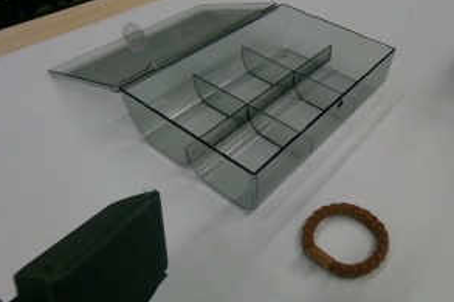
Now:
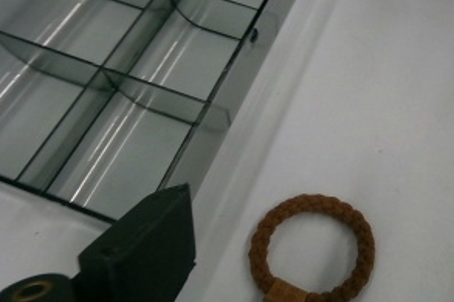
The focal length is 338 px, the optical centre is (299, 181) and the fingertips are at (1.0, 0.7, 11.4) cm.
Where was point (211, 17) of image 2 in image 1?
[313, 96]
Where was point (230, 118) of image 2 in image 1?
[312, 148]
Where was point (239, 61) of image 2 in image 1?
[325, 117]
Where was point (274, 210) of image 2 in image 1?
[326, 206]
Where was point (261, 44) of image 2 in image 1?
[339, 116]
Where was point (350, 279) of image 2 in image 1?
[367, 260]
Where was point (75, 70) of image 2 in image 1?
[229, 105]
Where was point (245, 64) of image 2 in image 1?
[328, 121]
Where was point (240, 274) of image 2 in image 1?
[293, 241]
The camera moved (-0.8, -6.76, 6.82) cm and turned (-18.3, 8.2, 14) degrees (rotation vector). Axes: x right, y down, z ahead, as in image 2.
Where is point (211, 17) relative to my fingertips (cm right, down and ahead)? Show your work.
Match in image 1: (313, 96)
Lens distortion: small
Corrected for the turn = (313, 96) rotated by (18.3, -8.2, -14) degrees = (224, -29)
Parallax in y = -29 - 17 = -46 px
Pixels from centre = -29 - 181 = -210 px
Depth = (focal length * move down - pixels from centre * move ahead) / parallax = (338 * (-6.76) - (-210) * 6.82) / (-46) = (-2284.88 - (-1432.2)) / (-46) = -852.68 / (-46) = 18.5 cm
Right of the camera = (x - centre x) * depth / focal length = (211 - 299) * 18.5 / 338 = -4.8 cm
Down from the camera = (y - centre y) * depth / focal length = (17 - 181) * 18.5 / 338 = -9.0 cm
From the fingertips = (right, down, depth) - fingertips = (-4.8, -9.0, 18.5) - (1.0, 0.7, 11.4) = (-5.8, -9.7, 7.1) cm
Between the fingers? no
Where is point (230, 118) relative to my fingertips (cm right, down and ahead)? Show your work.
Match in image 1: (312, 148)
Lens distortion: small
Corrected for the turn = (312, 148) rotated by (18.3, -8.2, -14) degrees = (239, 36)
Parallax in y = 36 - 118 = -82 px
Pixels from centre = 36 - 181 = -145 px
Depth = (focal length * move down - pixels from centre * move ahead) / parallax = (338 * (-6.76) - (-145) * 6.82) / (-82) = (-2284.88 - (-988.9)) / (-82) = -1295.98 / (-82) = 15.8 cm
Right of the camera = (x - centre x) * depth / focal length = (230 - 299) * 15.8 / 338 = -3.2 cm
Down from the camera = (y - centre y) * depth / focal length = (118 - 181) * 15.8 / 338 = -2.9 cm
From the fingertips = (right, down, depth) - fingertips = (-3.2, -2.9, 15.8) - (1.0, 0.7, 11.4) = (-4.2, -3.6, 4.4) cm
Between the fingers? no
